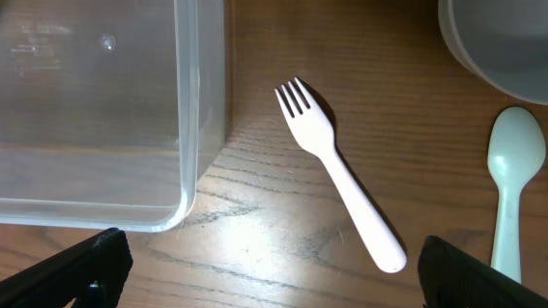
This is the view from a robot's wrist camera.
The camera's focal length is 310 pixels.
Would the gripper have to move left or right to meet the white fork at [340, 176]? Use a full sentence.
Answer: The lateral correction needed for the white fork at [340, 176] is to the right.
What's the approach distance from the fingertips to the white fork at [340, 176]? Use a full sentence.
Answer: The gripper's remaining advance to be level with the white fork at [340, 176] is 4.8 in.
